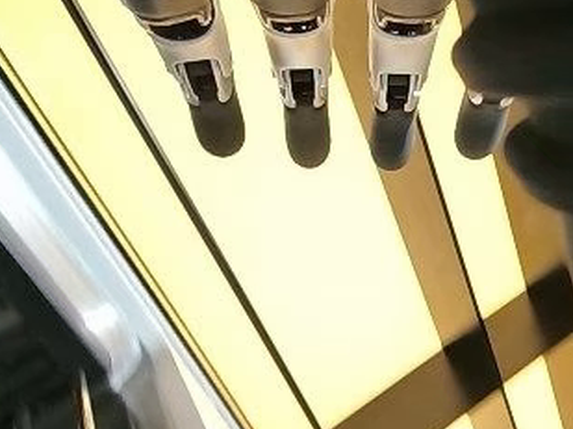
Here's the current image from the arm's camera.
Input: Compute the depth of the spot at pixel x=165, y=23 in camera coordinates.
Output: About 4.5 inches
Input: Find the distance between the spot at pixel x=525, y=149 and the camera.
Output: About 2.7 inches
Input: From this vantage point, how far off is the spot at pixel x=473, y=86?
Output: About 2.8 inches
